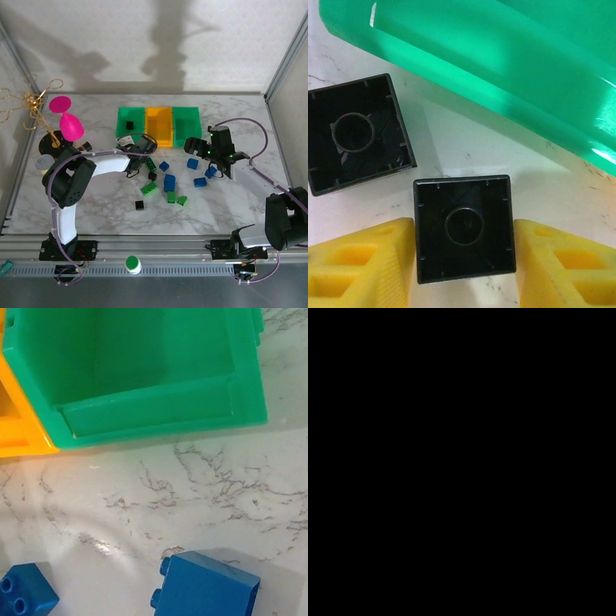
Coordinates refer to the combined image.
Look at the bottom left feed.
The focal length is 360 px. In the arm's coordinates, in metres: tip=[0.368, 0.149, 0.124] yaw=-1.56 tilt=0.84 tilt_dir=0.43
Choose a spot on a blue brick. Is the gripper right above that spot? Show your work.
Blue brick: pixel (207, 601)
Spot straight below the gripper: (234, 556)
Error right in the image: about -0.006 m
Error up in the image: about -0.018 m
Image right, in the arm's axes = (cos(yaw), sin(yaw)) = (cos(-1.56), sin(-1.56)) = (0.011, -1.000)
Image up, in the arm's axes = (-sin(yaw), cos(yaw)) = (1.000, 0.011)
Move = error right * image right + error up * image up = -0.006 * (0.011, -1.000) + (-0.018) * (1.000, 0.011) = (-0.018, 0.006) m
New position = tip + move = (0.368, 0.149) + (-0.018, 0.006) = (0.350, 0.155) m
Distance to move = sqrt((-0.018)^2 + 0.006^2) = 0.019 m
Lined up (within 0.02 m)? 0.019 < 0.02, so yes
